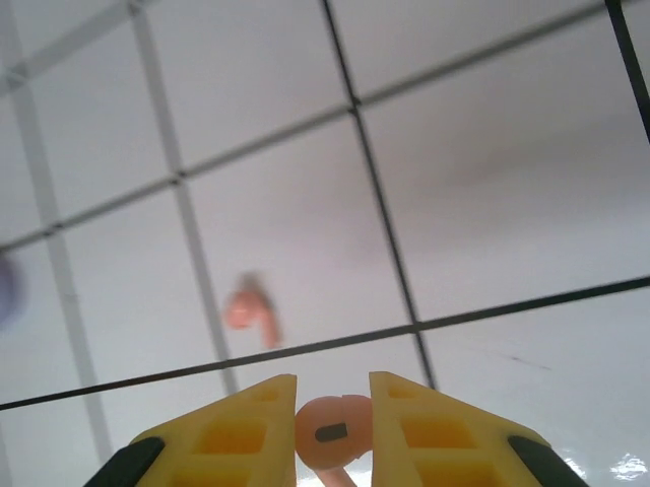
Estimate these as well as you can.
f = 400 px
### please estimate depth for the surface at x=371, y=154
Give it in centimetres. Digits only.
17.5

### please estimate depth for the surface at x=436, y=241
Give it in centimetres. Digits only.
16.7

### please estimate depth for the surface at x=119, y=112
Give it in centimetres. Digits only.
22.2

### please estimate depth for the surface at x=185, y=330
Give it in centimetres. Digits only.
21.3

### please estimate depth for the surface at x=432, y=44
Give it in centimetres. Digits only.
16.4

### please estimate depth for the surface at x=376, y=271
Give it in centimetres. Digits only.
17.7

